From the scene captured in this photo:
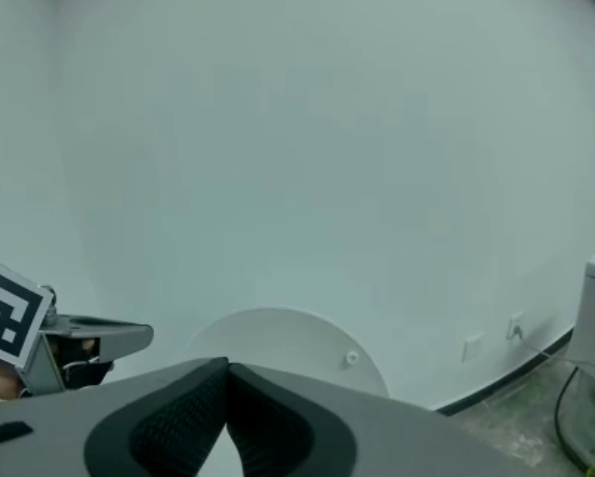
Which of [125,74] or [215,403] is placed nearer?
[215,403]

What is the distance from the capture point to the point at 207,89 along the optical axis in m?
0.510

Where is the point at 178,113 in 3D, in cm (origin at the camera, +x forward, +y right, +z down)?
(50.8, -30.3, -35.0)

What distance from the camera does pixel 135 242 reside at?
1.758 ft

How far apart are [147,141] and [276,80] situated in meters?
0.389

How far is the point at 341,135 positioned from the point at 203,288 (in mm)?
549

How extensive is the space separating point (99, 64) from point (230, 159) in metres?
0.586

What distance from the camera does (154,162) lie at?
1.694 feet

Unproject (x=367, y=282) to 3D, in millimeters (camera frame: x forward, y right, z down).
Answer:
(616, 194, 116)

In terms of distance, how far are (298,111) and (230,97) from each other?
0.596 feet

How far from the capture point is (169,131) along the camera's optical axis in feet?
1.678

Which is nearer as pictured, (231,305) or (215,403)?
(215,403)

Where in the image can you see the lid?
(283,344)

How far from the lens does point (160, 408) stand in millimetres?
49

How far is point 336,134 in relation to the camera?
565mm

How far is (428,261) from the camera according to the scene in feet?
2.062

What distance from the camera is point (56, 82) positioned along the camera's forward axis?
16.32 inches
